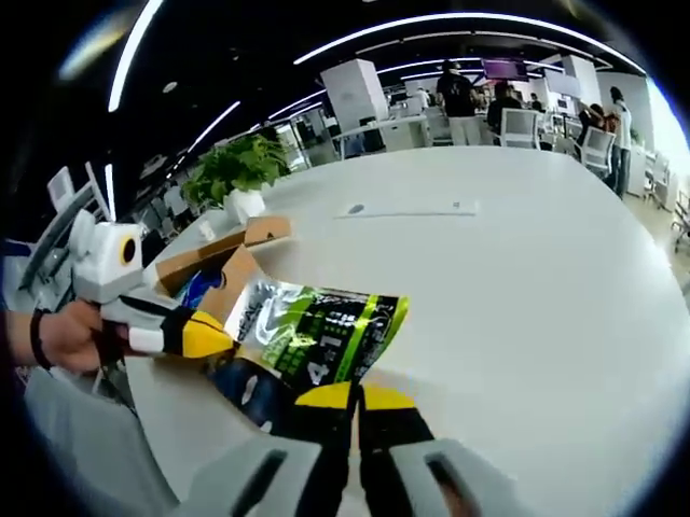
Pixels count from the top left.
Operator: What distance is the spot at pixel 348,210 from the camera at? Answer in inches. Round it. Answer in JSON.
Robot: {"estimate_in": 19}
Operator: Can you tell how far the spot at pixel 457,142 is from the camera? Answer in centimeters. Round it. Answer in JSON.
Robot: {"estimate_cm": 208}
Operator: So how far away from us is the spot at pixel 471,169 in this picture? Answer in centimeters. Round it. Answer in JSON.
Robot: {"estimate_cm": 47}
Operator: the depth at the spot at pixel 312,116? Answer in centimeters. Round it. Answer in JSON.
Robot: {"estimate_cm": 468}
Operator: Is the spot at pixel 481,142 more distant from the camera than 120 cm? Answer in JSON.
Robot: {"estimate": true}
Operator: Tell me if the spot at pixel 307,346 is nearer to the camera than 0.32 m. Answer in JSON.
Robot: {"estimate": true}
